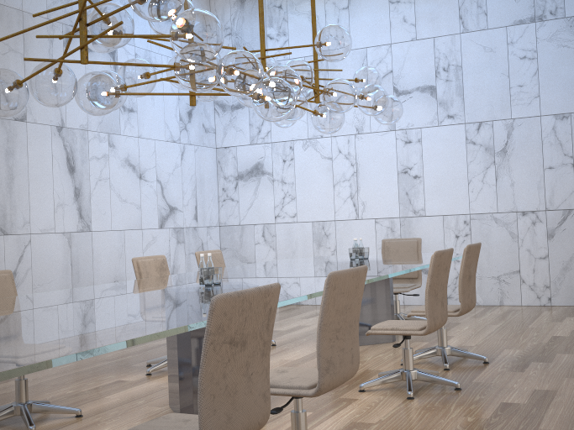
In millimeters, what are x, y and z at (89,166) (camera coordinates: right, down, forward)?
(-2437, -598, 9252)

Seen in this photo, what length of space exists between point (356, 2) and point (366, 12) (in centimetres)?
22

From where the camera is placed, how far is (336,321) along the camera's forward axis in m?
3.53

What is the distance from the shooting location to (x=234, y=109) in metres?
11.8

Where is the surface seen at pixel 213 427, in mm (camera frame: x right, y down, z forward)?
(-250, 728, 2576)

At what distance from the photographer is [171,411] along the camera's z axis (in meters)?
5.04

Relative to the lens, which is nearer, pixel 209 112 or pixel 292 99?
pixel 292 99

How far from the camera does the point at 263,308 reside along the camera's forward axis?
2.81 metres

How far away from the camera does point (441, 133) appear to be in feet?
33.9

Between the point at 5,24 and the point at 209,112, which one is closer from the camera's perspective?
the point at 5,24

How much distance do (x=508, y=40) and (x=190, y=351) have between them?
7042 mm

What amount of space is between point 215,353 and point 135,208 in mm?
7695

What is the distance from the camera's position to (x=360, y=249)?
7479 mm

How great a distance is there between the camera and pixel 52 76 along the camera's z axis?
14.5 ft

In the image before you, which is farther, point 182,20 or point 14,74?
point 14,74

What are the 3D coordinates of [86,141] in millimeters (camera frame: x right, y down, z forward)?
(-2471, -906, 9218)

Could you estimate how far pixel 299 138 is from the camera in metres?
11.3

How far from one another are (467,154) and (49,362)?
858 cm

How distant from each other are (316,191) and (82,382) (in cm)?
568

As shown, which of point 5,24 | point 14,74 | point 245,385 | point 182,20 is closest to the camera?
point 245,385

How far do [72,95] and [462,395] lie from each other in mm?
3226

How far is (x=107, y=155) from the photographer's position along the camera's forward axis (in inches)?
377

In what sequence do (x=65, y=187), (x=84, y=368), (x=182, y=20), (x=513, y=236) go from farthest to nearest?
(x=513, y=236), (x=65, y=187), (x=84, y=368), (x=182, y=20)
